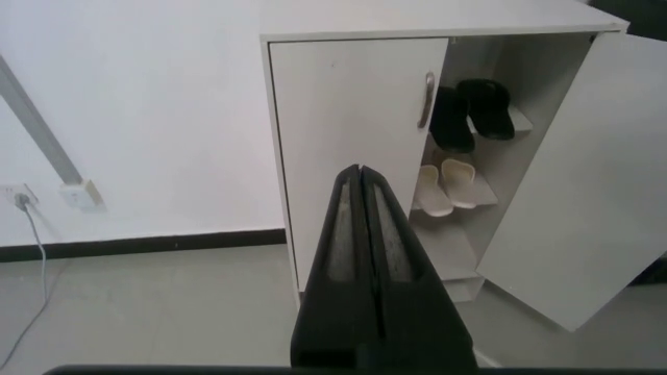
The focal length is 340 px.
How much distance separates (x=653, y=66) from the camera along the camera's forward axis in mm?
467

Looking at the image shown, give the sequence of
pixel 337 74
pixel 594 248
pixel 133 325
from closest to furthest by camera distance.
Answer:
pixel 337 74 → pixel 594 248 → pixel 133 325

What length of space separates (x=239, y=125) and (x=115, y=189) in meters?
0.41

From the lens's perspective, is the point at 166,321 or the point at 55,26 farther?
the point at 166,321

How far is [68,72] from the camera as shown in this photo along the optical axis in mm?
704

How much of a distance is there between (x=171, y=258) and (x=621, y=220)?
113.8 centimetres

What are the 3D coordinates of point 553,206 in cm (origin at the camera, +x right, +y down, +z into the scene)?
(43.7, 2.9, 66.3)

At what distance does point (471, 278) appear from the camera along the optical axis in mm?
950

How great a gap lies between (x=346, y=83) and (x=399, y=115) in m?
0.10

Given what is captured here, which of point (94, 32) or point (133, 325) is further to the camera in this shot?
point (133, 325)

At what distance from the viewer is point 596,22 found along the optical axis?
1.544 feet

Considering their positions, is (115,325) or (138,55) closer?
(138,55)

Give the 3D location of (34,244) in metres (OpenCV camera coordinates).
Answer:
(-0.909, 0.160, 1.035)

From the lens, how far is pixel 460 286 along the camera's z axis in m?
0.99

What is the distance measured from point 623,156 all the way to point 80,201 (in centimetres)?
120.7

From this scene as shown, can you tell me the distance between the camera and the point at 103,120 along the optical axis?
0.78 m

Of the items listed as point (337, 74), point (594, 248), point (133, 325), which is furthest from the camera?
point (133, 325)

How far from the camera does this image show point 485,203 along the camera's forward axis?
80.1 centimetres

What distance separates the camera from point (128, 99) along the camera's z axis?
0.75m

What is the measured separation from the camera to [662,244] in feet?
1.86

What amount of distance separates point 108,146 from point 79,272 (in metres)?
0.48

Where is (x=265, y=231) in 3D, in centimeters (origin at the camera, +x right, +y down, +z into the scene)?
(-21.1, 12.6, 107.8)

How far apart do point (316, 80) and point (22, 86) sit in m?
0.68
